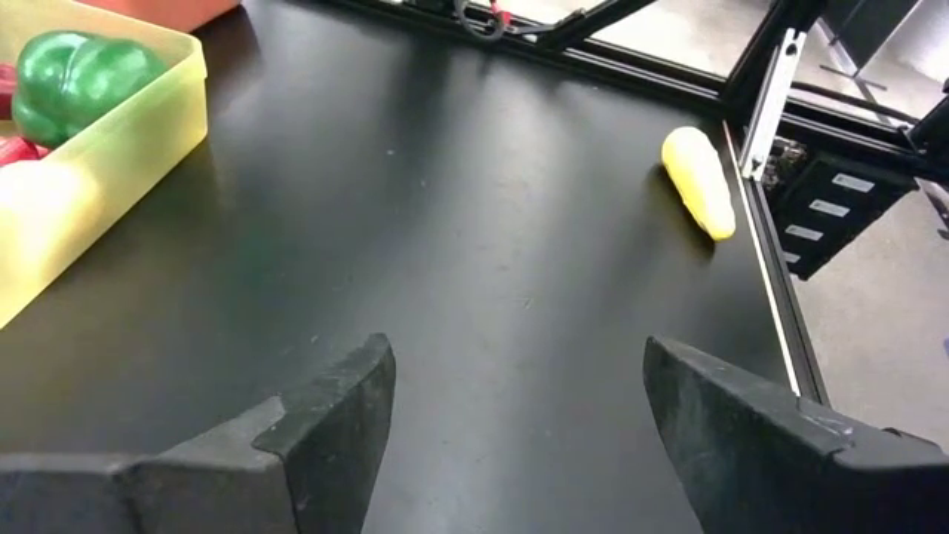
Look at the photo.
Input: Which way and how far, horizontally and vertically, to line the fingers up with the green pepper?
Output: left by 23.8 cm / up by 7.0 cm
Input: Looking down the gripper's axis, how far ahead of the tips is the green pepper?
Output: 19.9 cm
